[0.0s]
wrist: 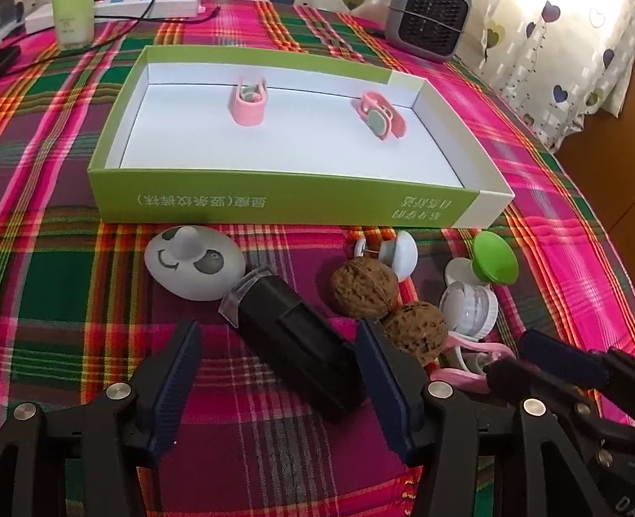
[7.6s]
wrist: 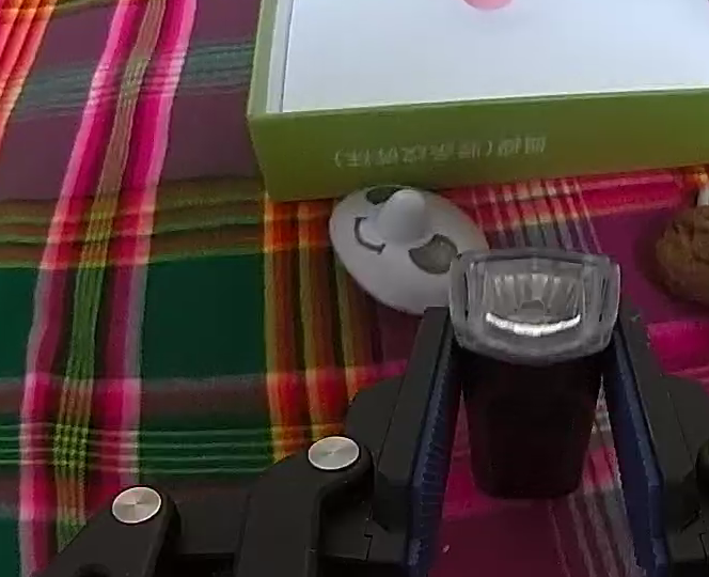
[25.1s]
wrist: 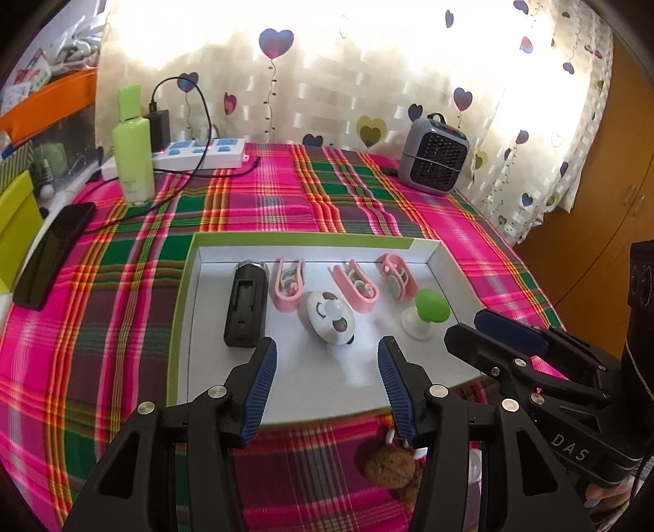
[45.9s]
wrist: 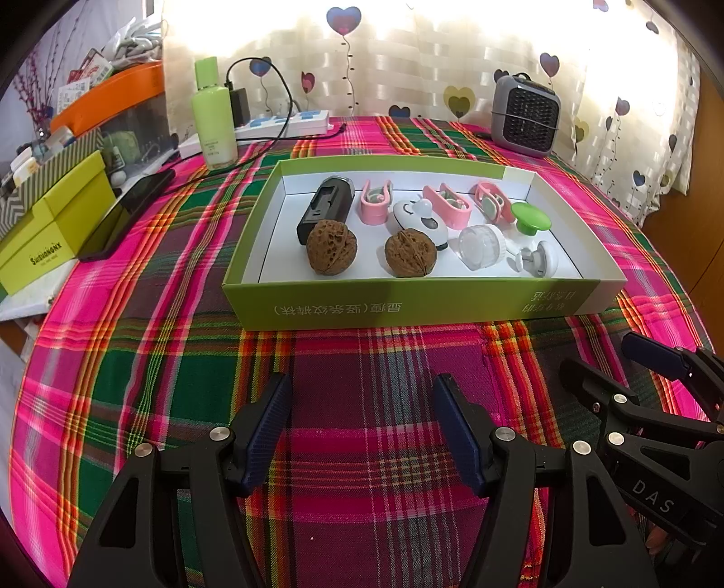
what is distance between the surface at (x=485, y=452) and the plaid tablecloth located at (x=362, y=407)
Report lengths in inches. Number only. 2.4
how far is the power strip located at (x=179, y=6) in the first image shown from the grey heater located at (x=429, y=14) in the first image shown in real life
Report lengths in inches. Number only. 13.1
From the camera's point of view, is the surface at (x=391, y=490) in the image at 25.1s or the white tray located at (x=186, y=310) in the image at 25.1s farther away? white tray located at (x=186, y=310) in the image at 25.1s
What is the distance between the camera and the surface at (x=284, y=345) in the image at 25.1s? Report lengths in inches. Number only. 6.9
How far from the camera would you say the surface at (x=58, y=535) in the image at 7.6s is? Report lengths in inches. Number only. 6.1
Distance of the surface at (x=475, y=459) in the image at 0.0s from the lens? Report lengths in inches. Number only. 2.2
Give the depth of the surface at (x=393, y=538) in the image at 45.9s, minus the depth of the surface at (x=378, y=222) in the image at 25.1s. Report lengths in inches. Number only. -8.7
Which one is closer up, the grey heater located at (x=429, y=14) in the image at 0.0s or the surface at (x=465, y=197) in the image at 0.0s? surface at (x=465, y=197) in the image at 0.0s
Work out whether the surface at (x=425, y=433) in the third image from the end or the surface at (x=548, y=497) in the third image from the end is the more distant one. surface at (x=548, y=497) in the third image from the end
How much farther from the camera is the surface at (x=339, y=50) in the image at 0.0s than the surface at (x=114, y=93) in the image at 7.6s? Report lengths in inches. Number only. 4.3
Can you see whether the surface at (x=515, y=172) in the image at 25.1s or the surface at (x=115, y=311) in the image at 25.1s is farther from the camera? surface at (x=515, y=172) in the image at 25.1s
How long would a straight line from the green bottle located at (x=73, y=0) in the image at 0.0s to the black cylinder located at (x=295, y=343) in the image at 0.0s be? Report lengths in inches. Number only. 14.6
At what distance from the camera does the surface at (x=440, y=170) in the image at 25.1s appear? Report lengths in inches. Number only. 14.8
